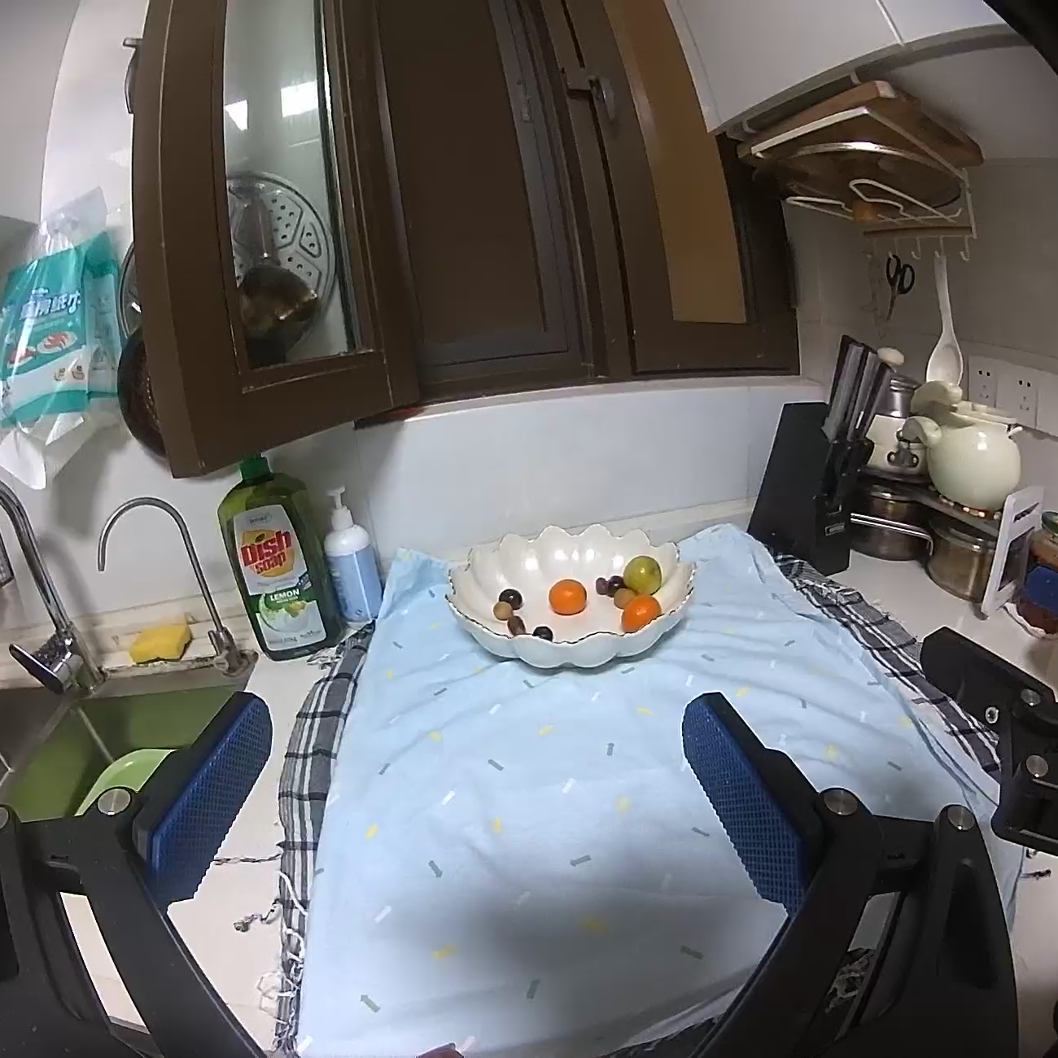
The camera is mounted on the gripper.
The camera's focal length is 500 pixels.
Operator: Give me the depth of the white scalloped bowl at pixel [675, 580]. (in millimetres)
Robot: Close to 549 millimetres.
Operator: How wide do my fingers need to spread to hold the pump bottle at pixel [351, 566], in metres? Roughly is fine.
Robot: That'd be about 0.06 metres.
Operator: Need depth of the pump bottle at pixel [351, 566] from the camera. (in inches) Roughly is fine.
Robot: It's 24 inches away.
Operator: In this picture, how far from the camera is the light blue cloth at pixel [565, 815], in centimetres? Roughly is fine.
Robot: It's roughly 33 centimetres from the lens.
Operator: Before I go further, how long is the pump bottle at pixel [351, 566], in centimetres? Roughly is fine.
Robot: It's 17 centimetres long.
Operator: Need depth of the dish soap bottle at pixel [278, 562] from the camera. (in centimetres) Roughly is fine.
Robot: I'd say 54 centimetres.
